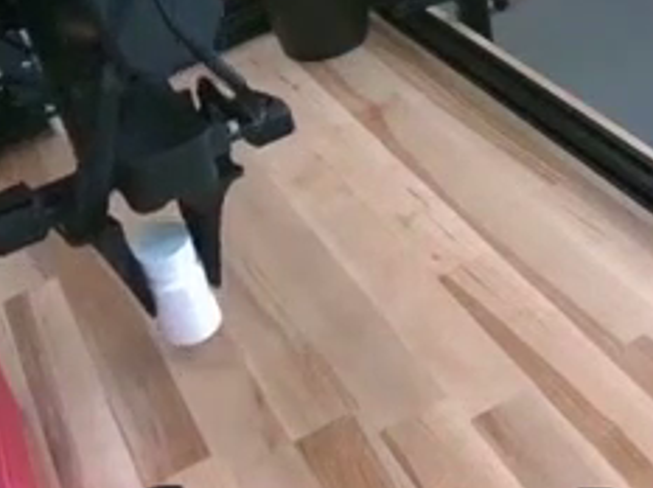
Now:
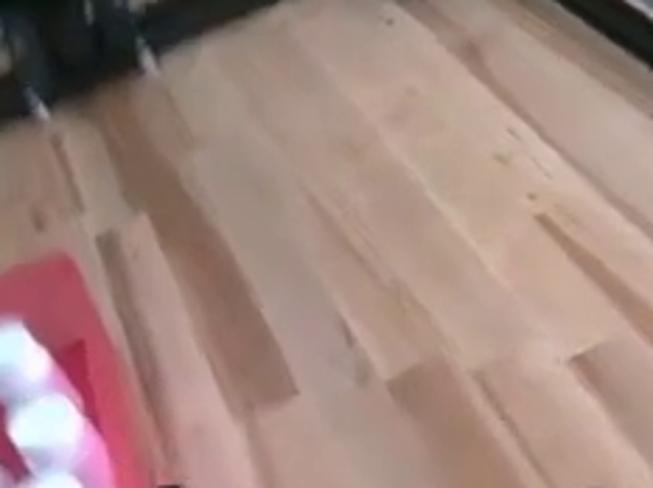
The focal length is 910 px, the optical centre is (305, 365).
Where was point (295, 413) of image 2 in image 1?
[205, 476]
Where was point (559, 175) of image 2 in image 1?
[460, 236]
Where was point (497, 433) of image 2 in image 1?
out of view
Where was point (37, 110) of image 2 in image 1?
out of view
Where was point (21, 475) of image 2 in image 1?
out of view
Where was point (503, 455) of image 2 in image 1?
out of view
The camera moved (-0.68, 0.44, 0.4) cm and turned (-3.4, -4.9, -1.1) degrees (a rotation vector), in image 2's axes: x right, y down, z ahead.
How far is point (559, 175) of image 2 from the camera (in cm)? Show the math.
Match in image 1: (460, 236)
Lens distortion: small
Without the rotation = (460, 236) rotated by (3.4, 4.9, 1.1) degrees = (547, 181)
Shift in x = 547 − 559 = -12 px
Pixels from centre = 547 − 305 = 242 px
Depth = (focal length × move right − pixels from centre × move ahead) / shift = (910 × (-0.68) − 242 × 0.4) / (-12) = (-618.8 − 96.8) / (-12) = -715.6 / (-12) = 59.6 cm
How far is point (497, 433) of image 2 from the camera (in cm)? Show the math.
Match in image 1: out of view, so can't triangulate
Depth by eye ≈ 47.2 cm
